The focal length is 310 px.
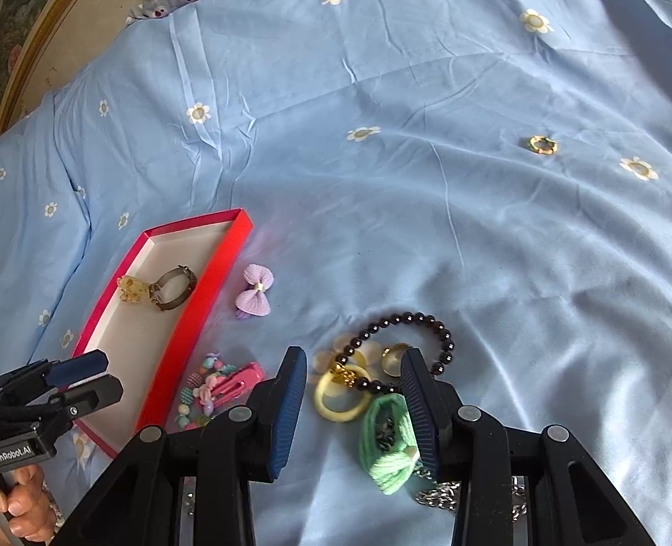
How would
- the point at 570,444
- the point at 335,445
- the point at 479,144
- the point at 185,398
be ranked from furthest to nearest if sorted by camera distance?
the point at 479,144, the point at 185,398, the point at 335,445, the point at 570,444

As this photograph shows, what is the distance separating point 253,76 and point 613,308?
0.586 meters

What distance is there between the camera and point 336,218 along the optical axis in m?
0.287

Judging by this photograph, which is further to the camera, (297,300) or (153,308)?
(153,308)

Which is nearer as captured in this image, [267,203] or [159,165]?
[267,203]

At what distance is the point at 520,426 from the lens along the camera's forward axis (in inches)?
4.68

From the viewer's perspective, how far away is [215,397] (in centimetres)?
19.7

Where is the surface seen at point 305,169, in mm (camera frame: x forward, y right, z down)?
(369, -38, -129)

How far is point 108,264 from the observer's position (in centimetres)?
51.1

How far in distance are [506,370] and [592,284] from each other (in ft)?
0.272

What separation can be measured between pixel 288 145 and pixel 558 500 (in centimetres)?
48.3

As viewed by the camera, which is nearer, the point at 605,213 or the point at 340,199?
the point at 605,213

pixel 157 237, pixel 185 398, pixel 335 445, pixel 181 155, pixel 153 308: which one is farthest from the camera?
pixel 181 155

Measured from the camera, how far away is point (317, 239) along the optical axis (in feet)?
0.924

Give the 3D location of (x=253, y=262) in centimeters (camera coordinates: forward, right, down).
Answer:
(30.6, -8.4, -1.1)

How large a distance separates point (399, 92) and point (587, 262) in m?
0.344

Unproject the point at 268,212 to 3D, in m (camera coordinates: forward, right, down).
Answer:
(0.352, -0.079, -0.071)

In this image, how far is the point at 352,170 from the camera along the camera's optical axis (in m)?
0.328

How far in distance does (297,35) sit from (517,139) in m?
0.399

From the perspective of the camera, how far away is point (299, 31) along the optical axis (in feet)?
1.341

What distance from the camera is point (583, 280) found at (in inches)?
5.87

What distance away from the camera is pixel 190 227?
1.236 feet

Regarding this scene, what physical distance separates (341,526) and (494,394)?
0.104 meters
